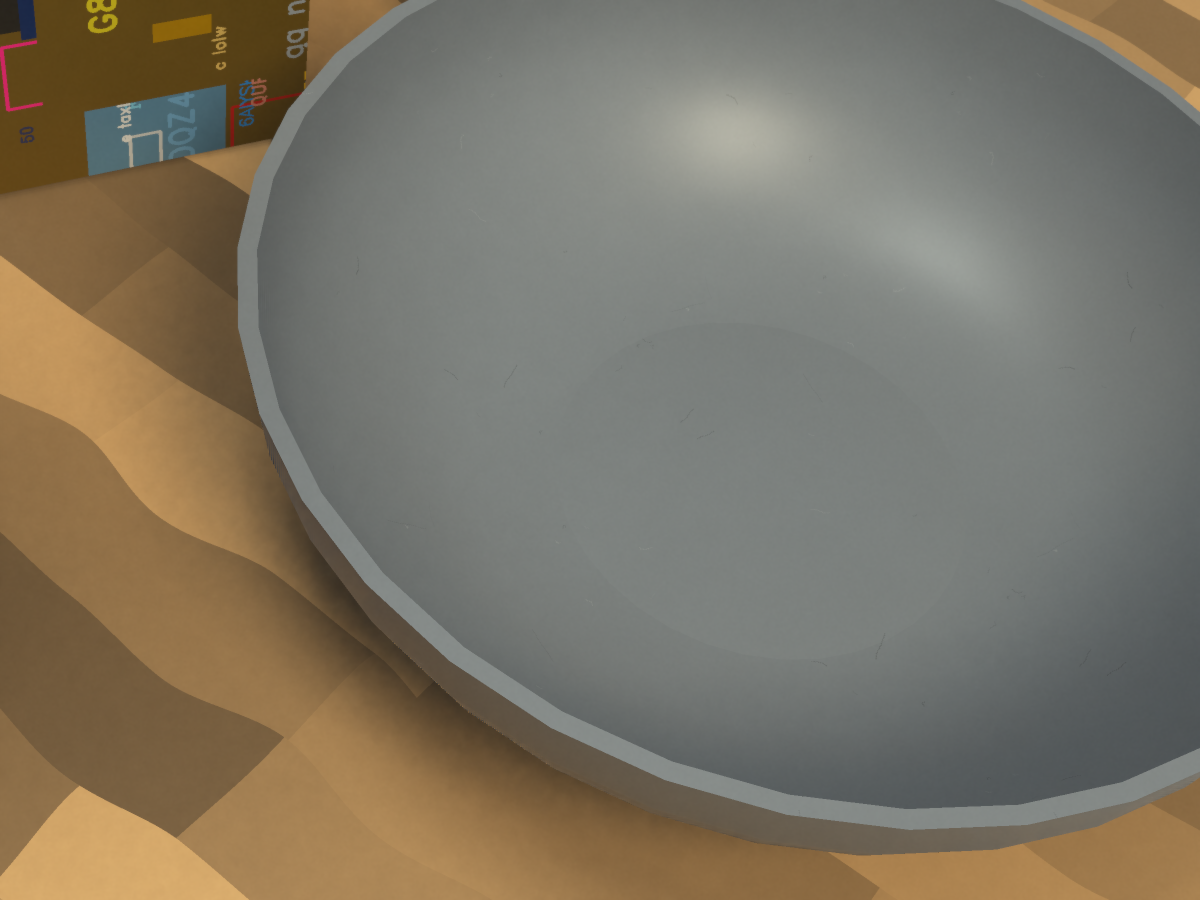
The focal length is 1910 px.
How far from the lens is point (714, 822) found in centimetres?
25.8

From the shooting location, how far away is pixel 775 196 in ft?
1.25

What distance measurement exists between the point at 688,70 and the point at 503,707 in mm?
164

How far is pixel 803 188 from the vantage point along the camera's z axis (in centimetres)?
38.0

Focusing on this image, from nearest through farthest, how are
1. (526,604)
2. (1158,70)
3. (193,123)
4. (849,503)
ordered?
1. (526,604)
2. (849,503)
3. (193,123)
4. (1158,70)

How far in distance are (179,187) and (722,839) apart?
167mm

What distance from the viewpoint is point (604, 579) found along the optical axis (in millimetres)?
327

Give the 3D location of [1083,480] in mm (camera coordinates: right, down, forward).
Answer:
(89, 6, 351)

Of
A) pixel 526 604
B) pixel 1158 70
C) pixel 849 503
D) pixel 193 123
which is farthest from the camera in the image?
pixel 1158 70

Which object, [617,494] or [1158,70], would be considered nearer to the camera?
[617,494]

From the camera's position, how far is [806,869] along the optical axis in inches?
11.96

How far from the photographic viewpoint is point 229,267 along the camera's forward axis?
36.3 centimetres

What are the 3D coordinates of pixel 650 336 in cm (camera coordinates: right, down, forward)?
(1.0, -2.2, 36.3)

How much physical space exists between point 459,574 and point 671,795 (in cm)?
7.4

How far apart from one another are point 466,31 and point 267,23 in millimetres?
40

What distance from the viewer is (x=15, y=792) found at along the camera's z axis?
291 mm

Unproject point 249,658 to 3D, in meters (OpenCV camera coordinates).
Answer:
(-0.057, 0.034, 0.311)

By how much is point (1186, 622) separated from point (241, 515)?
0.527 feet

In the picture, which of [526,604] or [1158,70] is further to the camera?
[1158,70]

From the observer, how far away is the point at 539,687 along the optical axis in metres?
0.30

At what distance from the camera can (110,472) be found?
0.33 metres

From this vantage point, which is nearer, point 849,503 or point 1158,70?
point 849,503

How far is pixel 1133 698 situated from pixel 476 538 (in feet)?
0.36
